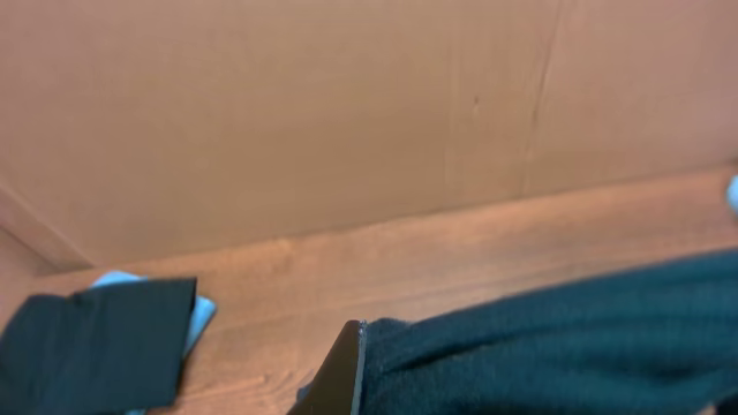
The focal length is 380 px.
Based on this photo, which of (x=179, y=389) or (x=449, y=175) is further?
(x=449, y=175)

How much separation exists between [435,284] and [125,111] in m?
0.506

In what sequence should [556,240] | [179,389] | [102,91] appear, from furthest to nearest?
[556,240], [179,389], [102,91]

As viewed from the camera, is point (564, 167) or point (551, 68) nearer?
point (551, 68)

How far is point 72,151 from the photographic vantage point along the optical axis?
1.728ft

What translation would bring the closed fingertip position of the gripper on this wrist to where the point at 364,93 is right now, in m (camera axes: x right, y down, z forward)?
(-0.007, -0.192, 0.424)

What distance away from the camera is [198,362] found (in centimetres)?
55.2

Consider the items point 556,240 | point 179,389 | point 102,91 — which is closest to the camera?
point 102,91

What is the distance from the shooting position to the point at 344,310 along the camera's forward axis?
1.909 ft

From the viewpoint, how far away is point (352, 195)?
0.649 m

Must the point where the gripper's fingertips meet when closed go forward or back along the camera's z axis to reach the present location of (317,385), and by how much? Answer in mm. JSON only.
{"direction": "back", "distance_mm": 33}

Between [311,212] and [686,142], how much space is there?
0.665 m

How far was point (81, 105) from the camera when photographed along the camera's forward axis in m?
0.481

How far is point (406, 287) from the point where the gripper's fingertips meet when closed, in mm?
512

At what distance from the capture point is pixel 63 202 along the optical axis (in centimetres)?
59.2

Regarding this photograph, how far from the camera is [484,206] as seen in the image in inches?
27.28

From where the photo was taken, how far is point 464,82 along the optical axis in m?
0.527

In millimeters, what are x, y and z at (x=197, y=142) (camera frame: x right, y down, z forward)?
(-250, -96, 540)

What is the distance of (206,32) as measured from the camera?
1.435 feet

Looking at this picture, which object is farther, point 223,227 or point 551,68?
point 223,227

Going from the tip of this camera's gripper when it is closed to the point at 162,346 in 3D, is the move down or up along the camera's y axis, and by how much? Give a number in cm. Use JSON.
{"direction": "down", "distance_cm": 15.4}

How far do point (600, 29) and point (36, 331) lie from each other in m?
0.858

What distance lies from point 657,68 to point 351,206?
51.6cm

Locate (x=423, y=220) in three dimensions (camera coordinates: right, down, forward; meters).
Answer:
(0.098, 0.022, 0.687)

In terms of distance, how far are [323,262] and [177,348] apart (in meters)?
0.252

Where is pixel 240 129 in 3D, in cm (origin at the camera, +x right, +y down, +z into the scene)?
(-18.5, -11.2, 53.3)

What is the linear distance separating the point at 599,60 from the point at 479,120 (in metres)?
0.182
